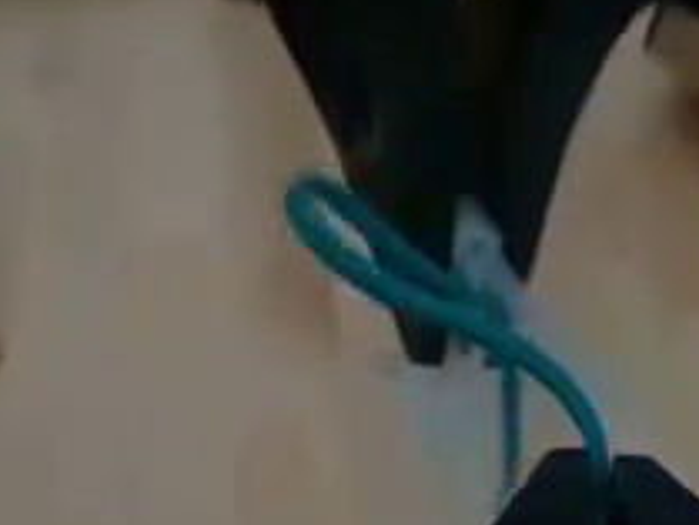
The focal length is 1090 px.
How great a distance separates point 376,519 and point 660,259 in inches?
6.79

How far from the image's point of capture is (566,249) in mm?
470

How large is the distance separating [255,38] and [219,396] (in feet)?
0.666

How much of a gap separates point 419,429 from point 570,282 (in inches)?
3.79

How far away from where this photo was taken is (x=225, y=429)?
0.421 meters

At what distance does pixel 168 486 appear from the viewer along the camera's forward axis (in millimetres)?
408

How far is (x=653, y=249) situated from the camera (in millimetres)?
468

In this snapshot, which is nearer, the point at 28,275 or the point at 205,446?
the point at 205,446

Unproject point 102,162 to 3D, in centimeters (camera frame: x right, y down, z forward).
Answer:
(-10.8, -4.4, 50.6)

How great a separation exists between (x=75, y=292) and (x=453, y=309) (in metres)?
0.313

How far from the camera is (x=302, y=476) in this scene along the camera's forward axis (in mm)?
408

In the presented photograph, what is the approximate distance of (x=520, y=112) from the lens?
0.583 ft

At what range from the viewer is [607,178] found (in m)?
0.493

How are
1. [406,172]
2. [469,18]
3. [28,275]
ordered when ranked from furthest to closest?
[28,275], [469,18], [406,172]

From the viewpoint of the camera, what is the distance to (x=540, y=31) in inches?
6.92

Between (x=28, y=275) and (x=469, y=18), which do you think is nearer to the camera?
(x=469, y=18)

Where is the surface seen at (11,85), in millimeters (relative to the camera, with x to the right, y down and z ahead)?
(-155, -82, 537)

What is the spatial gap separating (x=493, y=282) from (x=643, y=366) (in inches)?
10.78

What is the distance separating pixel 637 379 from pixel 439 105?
283 mm

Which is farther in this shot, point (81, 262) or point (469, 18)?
point (81, 262)

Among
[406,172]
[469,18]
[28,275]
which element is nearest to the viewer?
[406,172]

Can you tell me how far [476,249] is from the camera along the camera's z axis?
0.180 m

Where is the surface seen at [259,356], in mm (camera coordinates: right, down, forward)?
(-34, 38, 441)
